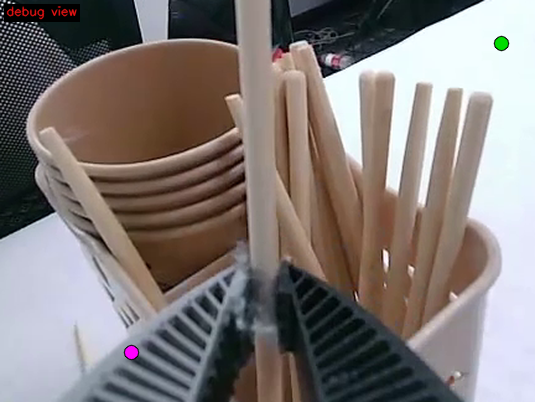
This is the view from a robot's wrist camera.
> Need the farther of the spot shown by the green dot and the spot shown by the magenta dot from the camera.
the spot shown by the green dot
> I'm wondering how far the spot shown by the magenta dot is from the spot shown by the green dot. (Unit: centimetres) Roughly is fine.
approximately 56 cm
